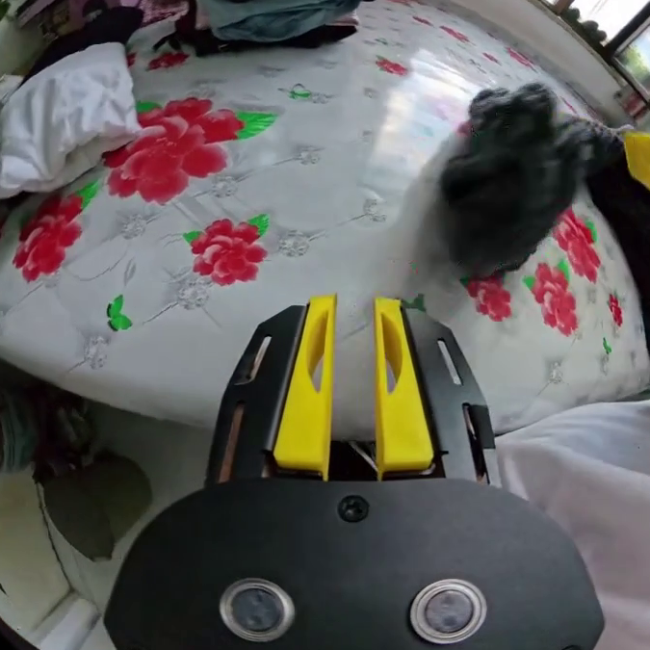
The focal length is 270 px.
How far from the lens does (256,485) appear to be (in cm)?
5.5

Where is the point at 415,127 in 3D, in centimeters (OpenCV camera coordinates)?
(15.0, -34.3, 37.4)

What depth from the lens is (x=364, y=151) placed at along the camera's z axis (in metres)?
0.336

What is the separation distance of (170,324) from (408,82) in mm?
633

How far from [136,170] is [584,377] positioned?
76.1cm

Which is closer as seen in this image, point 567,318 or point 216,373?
point 216,373

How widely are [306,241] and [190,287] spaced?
133 millimetres

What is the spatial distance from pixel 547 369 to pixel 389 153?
1.341ft

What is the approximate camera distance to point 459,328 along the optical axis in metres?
0.303

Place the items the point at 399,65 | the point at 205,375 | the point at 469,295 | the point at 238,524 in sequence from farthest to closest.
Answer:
the point at 399,65
the point at 469,295
the point at 205,375
the point at 238,524

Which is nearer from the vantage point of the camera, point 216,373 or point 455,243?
point 216,373

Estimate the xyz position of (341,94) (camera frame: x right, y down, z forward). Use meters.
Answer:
(0.016, -0.393, 0.360)

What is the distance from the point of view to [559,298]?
355 mm

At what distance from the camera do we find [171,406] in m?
0.239

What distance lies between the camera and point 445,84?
0.446 metres

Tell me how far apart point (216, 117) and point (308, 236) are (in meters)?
0.244

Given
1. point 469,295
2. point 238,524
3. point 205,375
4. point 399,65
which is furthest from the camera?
point 399,65

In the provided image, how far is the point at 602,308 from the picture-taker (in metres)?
0.381

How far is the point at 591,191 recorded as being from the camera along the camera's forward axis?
1.584 feet

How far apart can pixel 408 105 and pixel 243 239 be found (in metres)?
0.416

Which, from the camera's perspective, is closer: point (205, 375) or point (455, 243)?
point (205, 375)

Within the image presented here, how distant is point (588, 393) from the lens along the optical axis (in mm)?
326

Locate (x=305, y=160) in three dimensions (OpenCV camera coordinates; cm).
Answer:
(-3.0, -21.3, 31.4)
